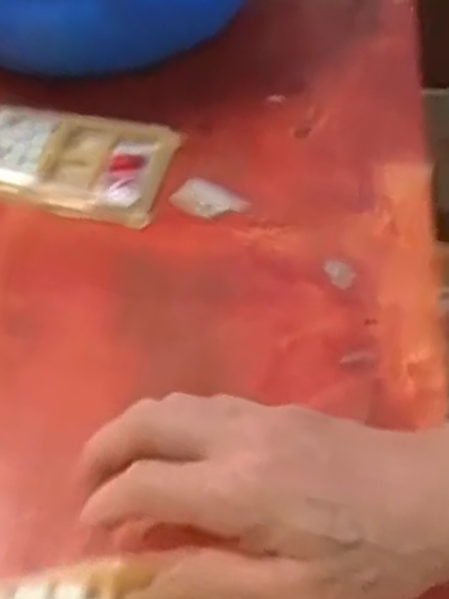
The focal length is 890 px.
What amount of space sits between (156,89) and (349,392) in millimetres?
258

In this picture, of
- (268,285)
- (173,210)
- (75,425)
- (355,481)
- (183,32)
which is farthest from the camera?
(183,32)

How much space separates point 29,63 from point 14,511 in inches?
12.00

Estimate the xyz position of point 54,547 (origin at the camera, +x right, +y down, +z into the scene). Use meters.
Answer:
(-0.074, 0.106, 0.400)

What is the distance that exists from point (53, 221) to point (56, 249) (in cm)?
2.1

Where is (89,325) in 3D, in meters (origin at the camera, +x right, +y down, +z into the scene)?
(-0.073, 0.013, 0.480)

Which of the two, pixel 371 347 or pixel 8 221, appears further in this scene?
pixel 8 221

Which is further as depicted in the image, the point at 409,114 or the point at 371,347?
the point at 409,114

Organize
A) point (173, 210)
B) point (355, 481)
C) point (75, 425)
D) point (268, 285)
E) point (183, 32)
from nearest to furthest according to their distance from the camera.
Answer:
1. point (355, 481)
2. point (75, 425)
3. point (268, 285)
4. point (173, 210)
5. point (183, 32)

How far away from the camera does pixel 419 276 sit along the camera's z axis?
19.56 inches

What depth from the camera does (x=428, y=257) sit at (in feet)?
1.661

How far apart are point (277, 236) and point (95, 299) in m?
0.111

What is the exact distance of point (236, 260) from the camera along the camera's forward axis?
1.634 feet

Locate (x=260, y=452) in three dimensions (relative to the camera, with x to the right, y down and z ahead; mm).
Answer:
(12, 53, 331)

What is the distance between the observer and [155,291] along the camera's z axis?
1.603ft

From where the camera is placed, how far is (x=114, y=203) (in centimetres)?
52.0

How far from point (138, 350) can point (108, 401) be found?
34mm

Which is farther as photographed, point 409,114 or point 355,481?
point 409,114

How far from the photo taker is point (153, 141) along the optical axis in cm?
56.3

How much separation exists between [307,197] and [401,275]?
0.081 meters

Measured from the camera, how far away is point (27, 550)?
40.2 centimetres

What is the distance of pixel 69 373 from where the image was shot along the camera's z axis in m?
0.460

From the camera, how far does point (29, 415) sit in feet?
1.450
